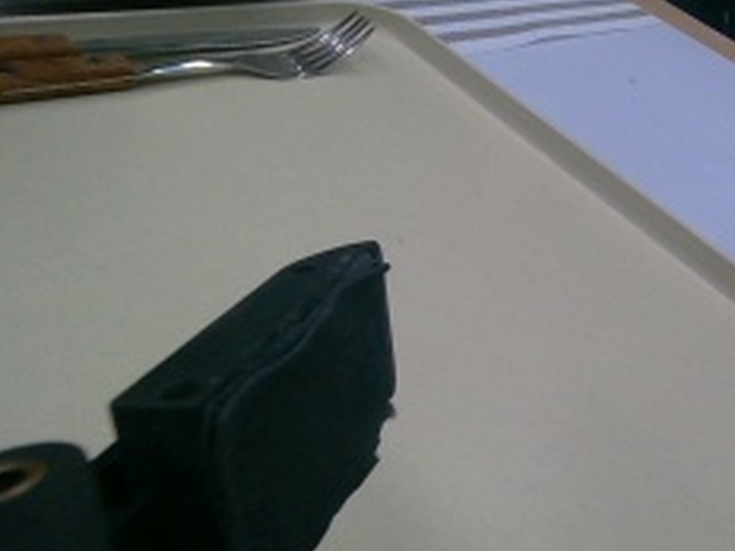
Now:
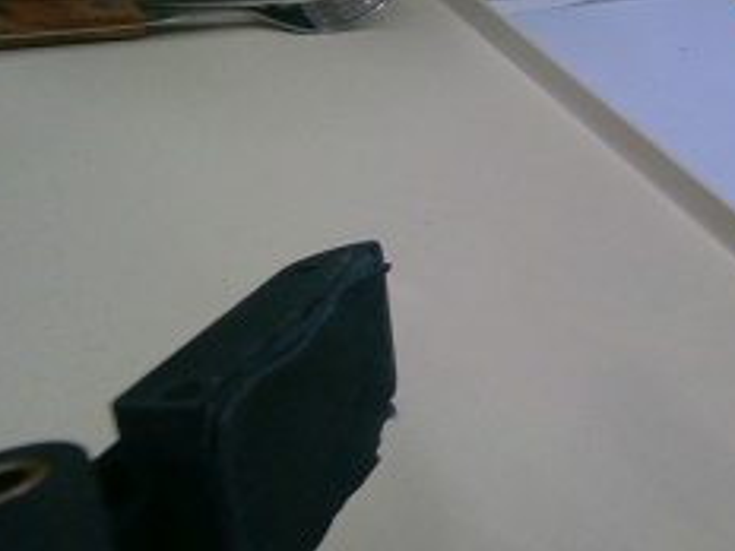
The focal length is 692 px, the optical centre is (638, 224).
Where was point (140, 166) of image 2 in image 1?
[139, 200]
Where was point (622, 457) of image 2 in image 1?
[577, 431]
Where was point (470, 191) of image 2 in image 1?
[436, 212]
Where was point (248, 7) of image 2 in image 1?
[228, 58]
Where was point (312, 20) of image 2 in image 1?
[287, 67]
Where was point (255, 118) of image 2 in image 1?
[239, 155]
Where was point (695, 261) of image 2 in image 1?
[642, 265]
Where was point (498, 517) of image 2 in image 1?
[469, 482]
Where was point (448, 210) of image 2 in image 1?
[417, 229]
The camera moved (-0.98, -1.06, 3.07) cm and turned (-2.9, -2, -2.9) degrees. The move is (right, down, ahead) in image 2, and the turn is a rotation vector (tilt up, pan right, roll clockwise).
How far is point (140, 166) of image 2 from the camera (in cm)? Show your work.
Same point in image 1: (139, 200)
Lens distortion: small
With the camera's turn undone = (139, 200) rotated by (2.9, 2, 2.9) degrees = (176, 142)
Shift in x = 176 − 140 = 36 px
Pixels from centre = 176 − 638 = -462 px
Depth = (focal length × move right − pixels from centre × move ahead) ÷ shift = (692 × (-0.98) − (-462) × 3.07) ÷ 36 = (-678.16 − (-1418.34)) ÷ 36 = 740.18 ÷ 36 = 20.6 cm
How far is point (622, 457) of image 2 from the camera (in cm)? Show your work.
Same point in image 1: (577, 431)
Lens distortion: small
With the camera's turn undone = (577, 431) rotated by (2.9, 2, 2.9) degrees = (593, 390)
Shift in y = 390 − 457 = -67 px
Pixels from centre = 390 − 224 = 166 px
Depth = (focal length × move down − pixels from centre × move ahead) ÷ shift = (692 × (-1.06) − 166 × 3.07) ÷ (-67) = (-733.52 − 509.62) ÷ (-67) = -1243.14 ÷ (-67) = 18.6 cm
